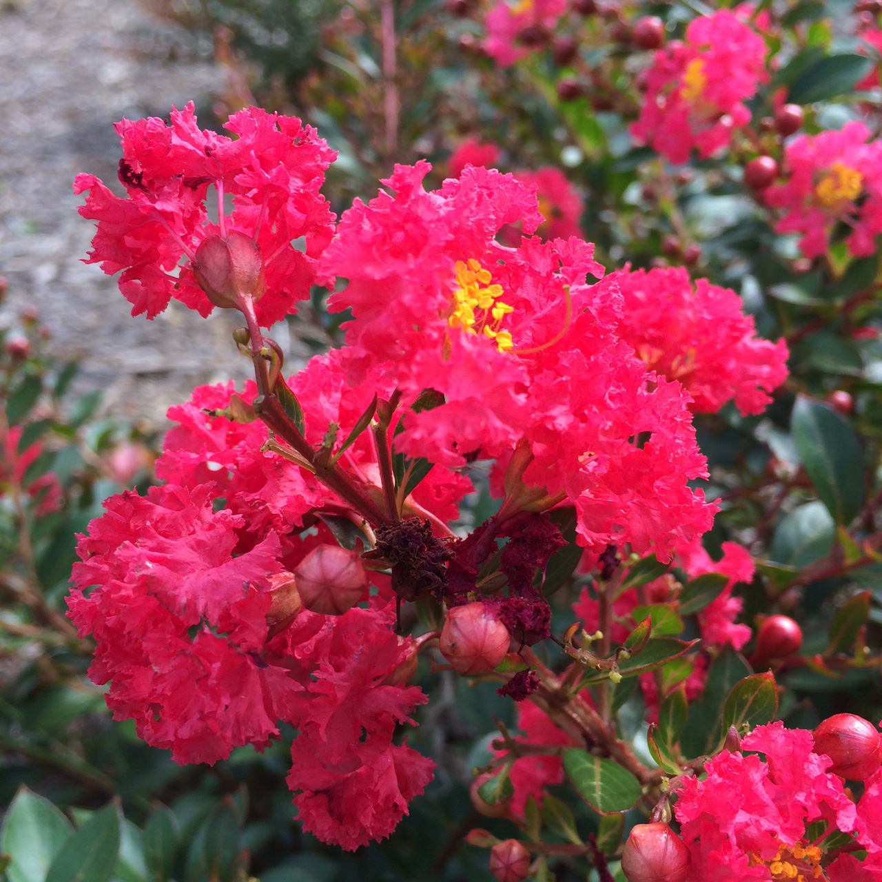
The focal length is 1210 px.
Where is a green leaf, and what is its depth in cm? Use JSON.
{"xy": [829, 457], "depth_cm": 26.1}
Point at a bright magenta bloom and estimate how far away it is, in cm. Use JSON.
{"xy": [514, 355], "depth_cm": 15.7}
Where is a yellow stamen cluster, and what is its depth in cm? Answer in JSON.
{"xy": [479, 304], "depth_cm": 16.2}
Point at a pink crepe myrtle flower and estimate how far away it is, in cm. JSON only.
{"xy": [701, 87], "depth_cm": 30.9}
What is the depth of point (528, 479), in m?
0.16
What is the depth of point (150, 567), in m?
0.16
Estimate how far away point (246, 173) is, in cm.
16.4
